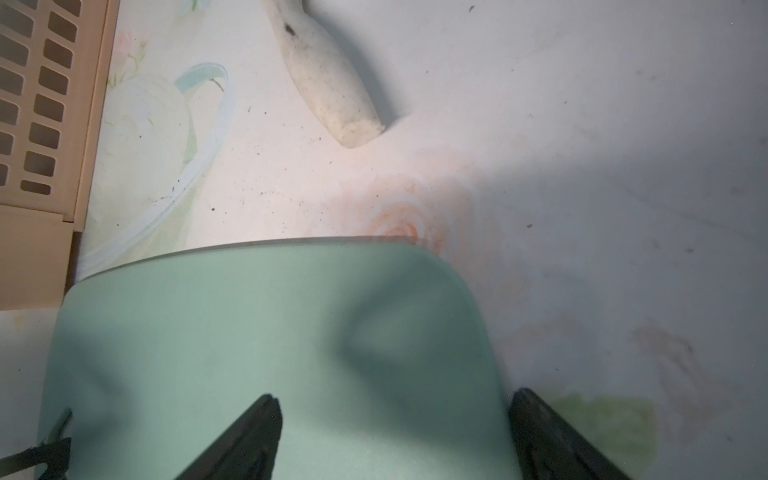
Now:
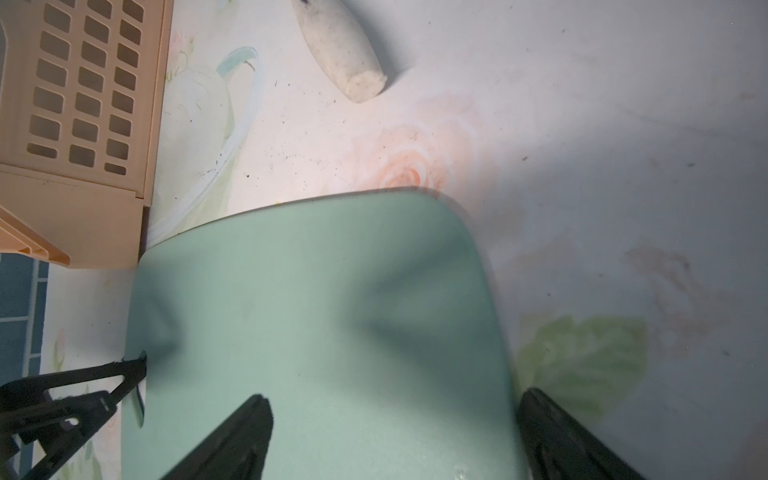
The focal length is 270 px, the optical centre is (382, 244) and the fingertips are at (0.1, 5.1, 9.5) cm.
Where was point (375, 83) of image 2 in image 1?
[371, 131]
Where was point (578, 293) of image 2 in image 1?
[586, 369]
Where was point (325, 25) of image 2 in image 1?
[315, 63]
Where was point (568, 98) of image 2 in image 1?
[570, 169]
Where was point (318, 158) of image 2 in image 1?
[300, 199]
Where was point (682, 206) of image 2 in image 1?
[683, 290]
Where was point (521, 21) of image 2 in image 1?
[523, 85]
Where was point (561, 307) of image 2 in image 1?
[569, 383]
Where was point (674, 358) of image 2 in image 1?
[681, 441]
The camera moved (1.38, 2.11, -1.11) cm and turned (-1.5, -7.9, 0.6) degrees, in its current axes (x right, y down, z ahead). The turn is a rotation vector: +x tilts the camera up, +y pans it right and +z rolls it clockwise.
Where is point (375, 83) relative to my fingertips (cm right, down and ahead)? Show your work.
Same point in image 1: (371, 131)
Lens distortion: small, but non-square pixels can throw off triangulation
Estimated depth: about 12.5 cm
Right of the camera: about -0.3 cm
Down from the camera: about -7.0 cm
Offset = (right, down, depth) - fingertips = (-0.3, -7.0, 12.5) - (0.1, 5.1, 9.5) = (-0.4, -12.1, 3.0) cm
If I closed now, would that point be between the fingertips? no
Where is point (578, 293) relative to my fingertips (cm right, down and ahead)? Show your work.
Same point in image 1: (586, 369)
Lens distortion: small
With the camera's turn undone = (586, 369) rotated by (1.5, 7.9, -0.6) degrees = (650, 373)
Parallax in y = 373 - 293 = 80 px
Pixels from centre = 373 - 244 = 129 px
Depth = (focal length * move down - pixels from centre * move ahead) / parallax = (270 * 2.11 - 129 * (-1.11)) / 80 = (569.7 - (-143.19)) / 80 = 712.89 / 80 = 8.9 cm
Right of the camera = (x - centre x) * depth / focal length = (578 - 382) * 8.9 / 270 = 6.5 cm
Down from the camera = (y - centre y) * depth / focal length = (293 - 244) * 8.9 / 270 = 1.6 cm
Offset = (right, down, depth) - fingertips = (6.5, 1.6, 8.9) - (0.1, 5.1, 9.5) = (6.4, -3.5, -0.6) cm
If I closed now, would that point be between the fingertips? no
